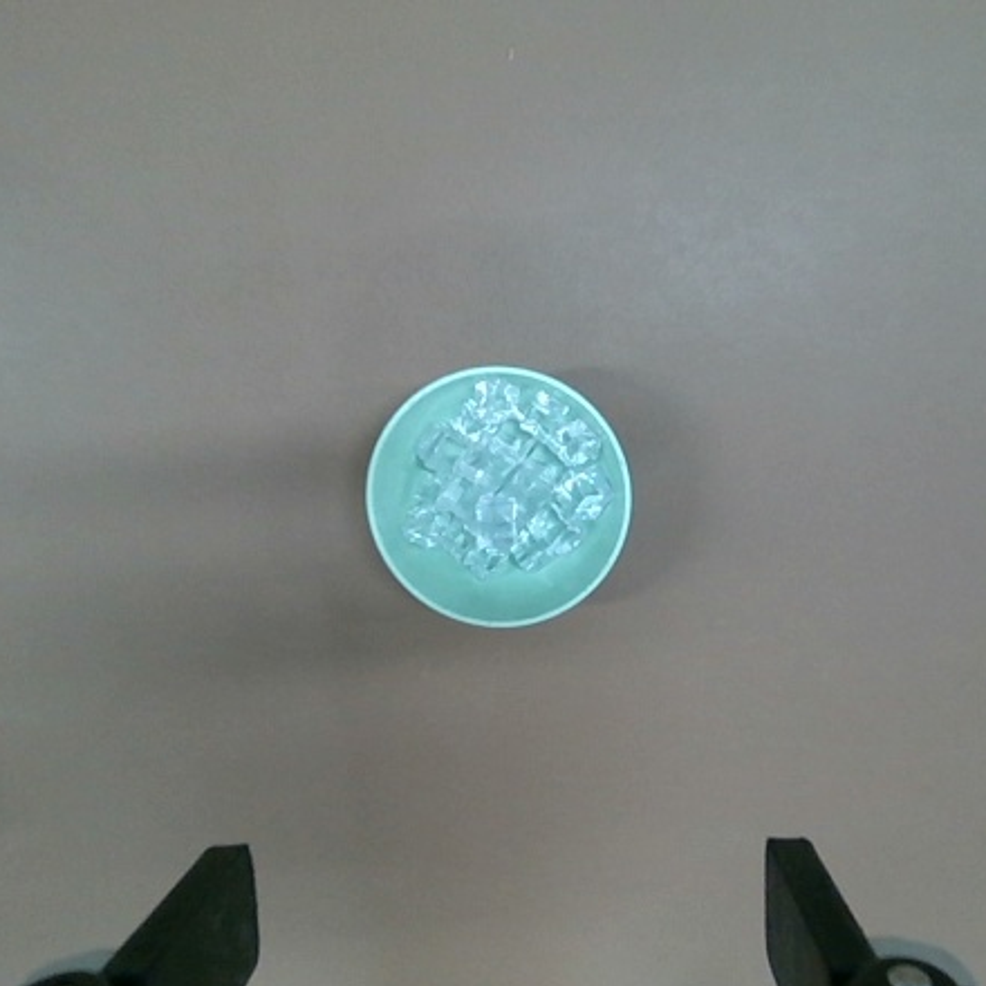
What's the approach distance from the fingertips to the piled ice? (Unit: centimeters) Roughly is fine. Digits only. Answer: 31
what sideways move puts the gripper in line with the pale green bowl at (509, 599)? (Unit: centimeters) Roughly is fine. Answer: 2 to the left
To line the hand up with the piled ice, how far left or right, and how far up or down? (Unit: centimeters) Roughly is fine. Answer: 2 to the left and 5 up
